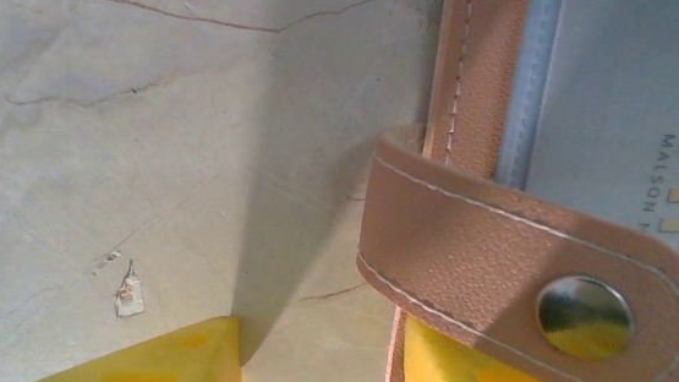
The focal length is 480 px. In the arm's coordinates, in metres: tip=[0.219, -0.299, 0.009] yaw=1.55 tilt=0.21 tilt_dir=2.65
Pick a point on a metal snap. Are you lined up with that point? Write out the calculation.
Metal snap: pixel (584, 317)
Where the gripper would land: (323, 336)
Error right in the picture ≈ 0.025 m
Error up in the picture ≈ 0.027 m
Picture right, in the arm's axes = (cos(yaw), sin(yaw)) = (cos(1.55), sin(1.55)) = (0.021, 1.000)
Picture up, in the arm's axes = (-sin(yaw), cos(yaw)) = (-1.000, 0.021)
Move = error right * picture right + error up * picture up = 0.025 * (0.021, 1.000) + 0.027 * (-1.000, 0.021) = (-0.026, 0.026) m
Goal = tip + move = (0.219, -0.299) + (-0.026, 0.026) = (0.193, -0.273) m
Length of the move = sqrt((-0.026)^2 + 0.026^2) = 0.037 m
Lined up (within 0.02 m)? 0.037 >= 0.02, so no
